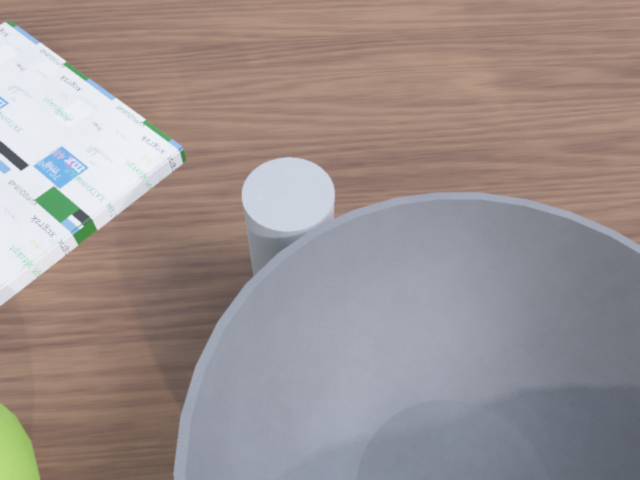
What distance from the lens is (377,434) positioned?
0.24m

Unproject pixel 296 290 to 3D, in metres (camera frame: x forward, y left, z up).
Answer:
(0.221, 0.008, -0.017)

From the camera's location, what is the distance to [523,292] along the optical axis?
0.24 metres

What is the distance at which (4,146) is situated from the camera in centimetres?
30.6

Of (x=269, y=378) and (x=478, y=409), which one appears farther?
(x=478, y=409)

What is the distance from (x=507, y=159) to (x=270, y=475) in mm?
189

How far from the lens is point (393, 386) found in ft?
0.81

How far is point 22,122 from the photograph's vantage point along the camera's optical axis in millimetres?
314

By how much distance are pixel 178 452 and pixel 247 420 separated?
0.04 metres

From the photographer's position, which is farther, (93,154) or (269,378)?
(93,154)

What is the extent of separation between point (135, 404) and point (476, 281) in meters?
0.14

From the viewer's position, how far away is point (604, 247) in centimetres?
21.8

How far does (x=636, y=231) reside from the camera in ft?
0.96

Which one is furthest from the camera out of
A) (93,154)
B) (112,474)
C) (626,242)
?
(93,154)

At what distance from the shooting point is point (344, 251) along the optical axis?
8.87 inches

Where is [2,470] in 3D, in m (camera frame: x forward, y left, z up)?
(0.183, 0.089, -0.065)

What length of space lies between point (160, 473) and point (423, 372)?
0.338ft

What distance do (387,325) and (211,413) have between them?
0.08 m

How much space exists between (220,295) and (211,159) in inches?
2.95

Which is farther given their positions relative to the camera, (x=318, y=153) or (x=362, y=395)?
(x=318, y=153)

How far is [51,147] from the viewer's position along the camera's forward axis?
0.31 m

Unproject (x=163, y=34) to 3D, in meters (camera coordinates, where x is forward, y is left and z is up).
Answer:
(0.364, 0.087, 0.115)

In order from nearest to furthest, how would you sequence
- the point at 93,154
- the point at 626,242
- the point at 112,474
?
the point at 626,242 → the point at 112,474 → the point at 93,154
